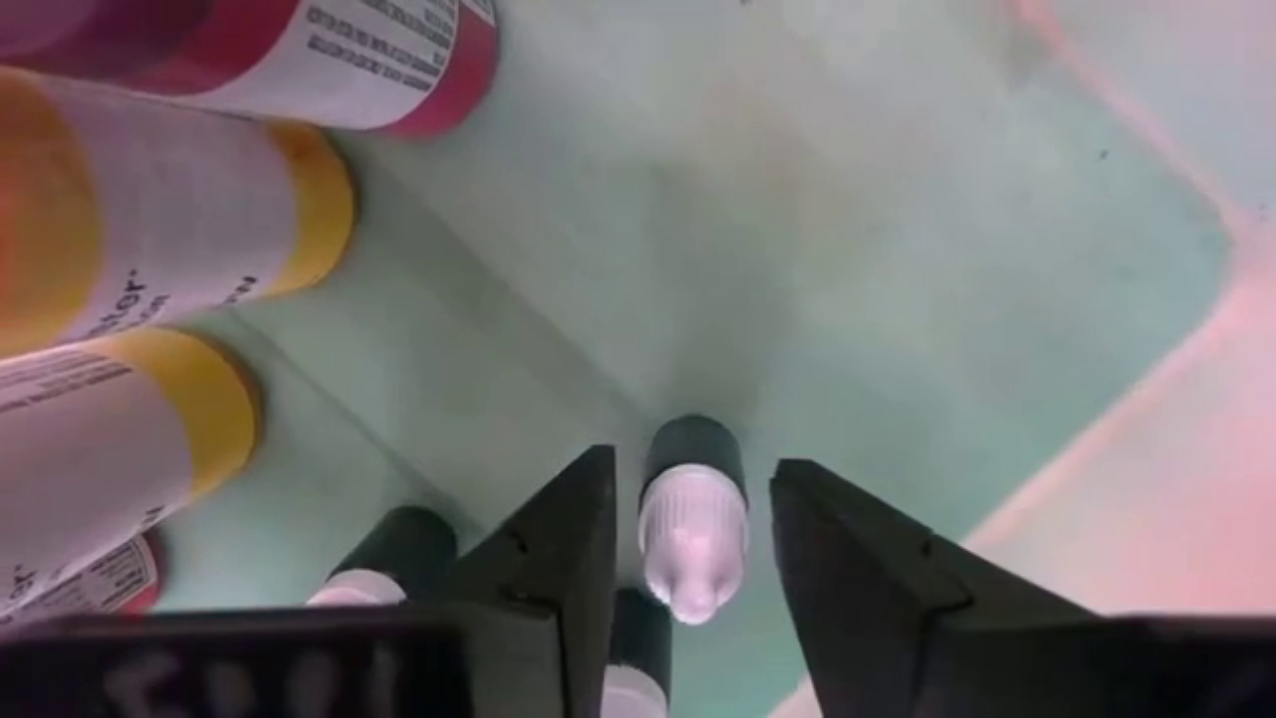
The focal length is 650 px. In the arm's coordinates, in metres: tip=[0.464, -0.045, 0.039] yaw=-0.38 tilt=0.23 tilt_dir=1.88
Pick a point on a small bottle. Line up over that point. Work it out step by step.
Small bottle: pixel (692, 517)
Where the gripper would land: (703, 477)
Gap right in the picture ~ -0.001 m
Gap up in the picture ~ -0.001 m
Picture right, in the arm's axes = (cos(yaw), sin(yaw)) = (cos(-0.38), sin(-0.38)) = (0.929, -0.371)
Picture up, in the arm's axes = (-sin(yaw), cos(yaw)) = (0.371, 0.929)
Move = gap right * picture right + gap up * picture up = -0.001 * (0.929, -0.371) + (-0.001) * (0.371, 0.929) = (-0.001, -0.001) m
Target = tip + move = (0.464, -0.045) + (-0.001, -0.001) = (0.463, -0.046) m
Length of the move = sqrt((-0.001)**2 + (-0.001)**2) = 0.001 m
Lined up to begin with (within 0.02 m)? 0.001 < 0.02, so yes
